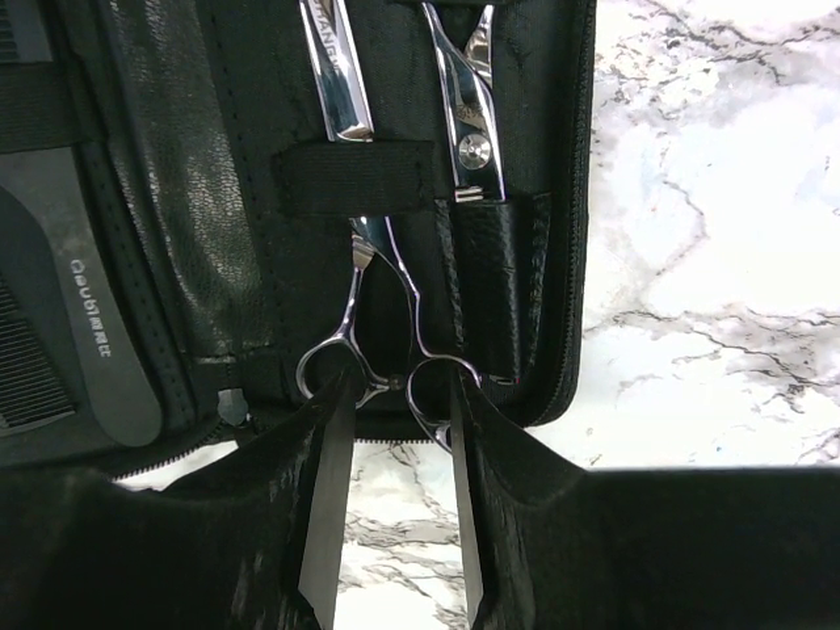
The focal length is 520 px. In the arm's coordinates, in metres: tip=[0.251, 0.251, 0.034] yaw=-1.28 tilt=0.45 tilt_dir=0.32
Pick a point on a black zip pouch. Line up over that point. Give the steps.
Black zip pouch: pixel (179, 197)
Where the gripper would land: (403, 369)
Gap right in the image ≈ -0.058 m
Gap up in the image ≈ 0.053 m
Image right, in the arm's axes = (cos(yaw), sin(yaw)) = (cos(-1.28), sin(-1.28)) = (0.287, -0.958)
Image up, in the arm's axes = (-sin(yaw), cos(yaw)) = (0.958, 0.287)
Move = gap right × image right + gap up × image up = -0.058 × (0.287, -0.958) + 0.053 × (0.958, 0.287) = (0.034, 0.071) m
Goal = tip + move = (0.251, 0.251) + (0.034, 0.071) = (0.285, 0.322) m
Distance to move = √(0.034² + 0.071²) = 0.079 m
Lined up to begin with (within 0.02 m)? 0.079 ≥ 0.02, so no
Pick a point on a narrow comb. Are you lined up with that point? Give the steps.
Narrow comb: pixel (33, 393)
Where the gripper would land: (403, 369)
Gap right in the image ≈ -0.113 m
Gap up in the image ≈ -0.005 m
Image right, in the arm's axes = (cos(yaw), sin(yaw)) = (cos(-1.28), sin(-1.28)) = (0.287, -0.958)
Image up, in the arm's axes = (-sin(yaw), cos(yaw)) = (0.958, 0.287)
Move = gap right × image right + gap up × image up = -0.113 × (0.287, -0.958) + (-0.005) × (0.958, 0.287) = (-0.037, 0.107) m
Goal = tip + move = (0.251, 0.251) + (-0.037, 0.107) = (0.214, 0.358) m
Distance to move = √((-0.037)² + 0.107²) = 0.113 m
Lined up (within 0.02 m)? 0.113 ≥ 0.02, so no
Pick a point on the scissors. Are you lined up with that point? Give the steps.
Scissors: pixel (467, 104)
Where the gripper would land: (403, 369)
Gap right in the image ≈ 0.017 m
Gap up in the image ≈ 0.075 m
Image right, in the arm's axes = (cos(yaw), sin(yaw)) = (cos(-1.28), sin(-1.28)) = (0.287, -0.958)
Image up, in the arm's axes = (-sin(yaw), cos(yaw)) = (0.958, 0.287)
Move = gap right × image right + gap up × image up = 0.017 × (0.287, -0.958) + 0.075 × (0.958, 0.287) = (0.077, 0.005) m
Goal = tip + move = (0.251, 0.251) + (0.077, 0.005) = (0.328, 0.256) m
Distance to move = √(0.077² + 0.005²) = 0.077 m
Lined up (within 0.02 m)? 0.077 ≥ 0.02, so no
